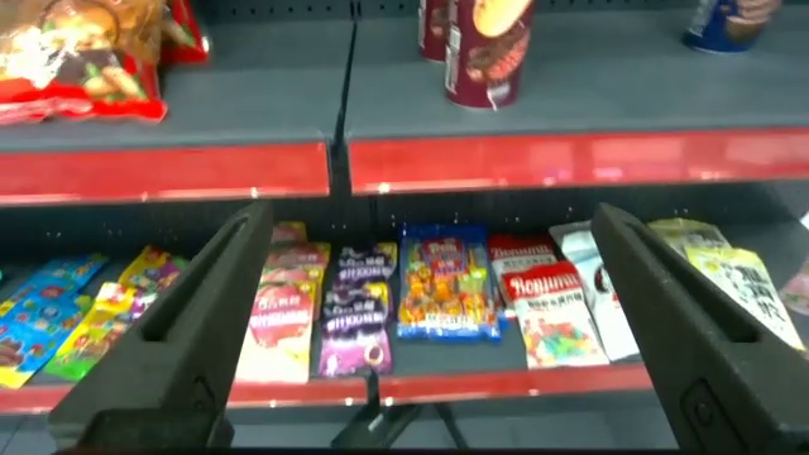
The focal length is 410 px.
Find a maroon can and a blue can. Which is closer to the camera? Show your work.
Maroon can: at (489, 23), depth ~ 30.6 cm
Blue can: at (728, 23), depth ~ 42.0 cm
Compare the depths: 30.6 < 42.0
Closer: maroon can
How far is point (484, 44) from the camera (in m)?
0.318
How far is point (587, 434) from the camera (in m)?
0.946
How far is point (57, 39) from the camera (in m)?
0.348
